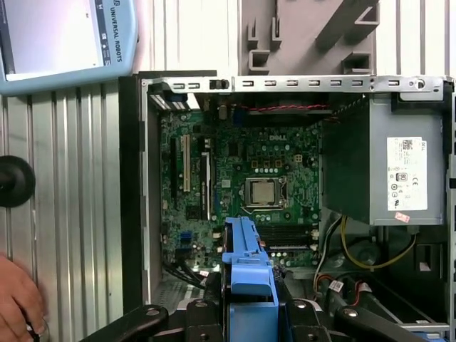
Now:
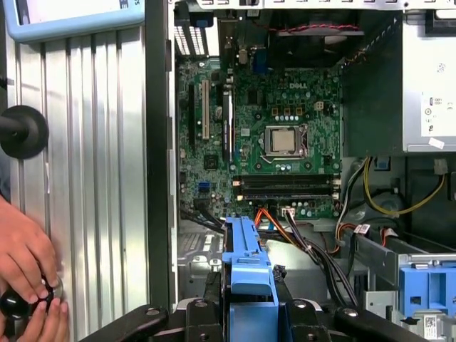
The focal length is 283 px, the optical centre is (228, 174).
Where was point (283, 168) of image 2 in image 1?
[263, 219]
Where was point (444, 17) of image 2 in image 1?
[407, 99]
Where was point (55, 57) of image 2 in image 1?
[41, 109]
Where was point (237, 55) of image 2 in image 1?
[217, 110]
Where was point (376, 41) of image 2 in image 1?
[348, 108]
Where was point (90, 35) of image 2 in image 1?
[75, 89]
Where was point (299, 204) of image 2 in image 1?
[278, 254]
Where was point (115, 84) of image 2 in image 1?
[100, 134]
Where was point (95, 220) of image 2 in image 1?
[81, 263]
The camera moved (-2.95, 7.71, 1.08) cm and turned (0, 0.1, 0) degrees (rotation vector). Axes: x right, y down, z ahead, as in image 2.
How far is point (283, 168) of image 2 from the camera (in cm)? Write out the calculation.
In image 1: (263, 219)
Lens distortion: small
Without the rotation = (263, 219) rotated by (0, -0.1, 0) degrees = (262, 219)
Parallax in y = 219 - 168 = 51 px
Pixels from centre = 219 - 174 = 45 px
Depth = (focal length × move down - pixels from centre × move ahead) / parallax = (283 × 7.71 - 45 × 1.08) / 51 = (2181.93 - 48.6) / 51 = 2133.33 / 51 = 41.8 cm
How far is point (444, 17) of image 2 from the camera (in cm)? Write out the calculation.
In image 1: (407, 99)
Lens distortion: small
Without the rotation = (407, 99) rotated by (0, -0.1, 0) degrees = (406, 99)
Parallax in y = 99 - 17 = 82 px
Pixels from centre = 99 - 174 = -75 px
Depth = (focal length × move down - pixels from centre × move ahead) / parallax = (283 × 7.71 - (-75) × 1.08) / 82 = (2181.93 - (-81)) / 82 = 2262.93 / 82 = 27.6 cm
